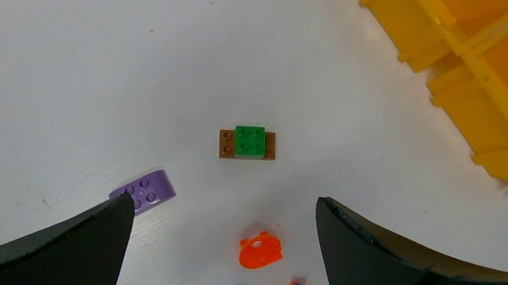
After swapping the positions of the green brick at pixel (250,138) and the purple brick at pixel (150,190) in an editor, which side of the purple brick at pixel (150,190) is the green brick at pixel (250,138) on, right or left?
Left.
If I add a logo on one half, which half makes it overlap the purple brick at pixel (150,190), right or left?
Left.
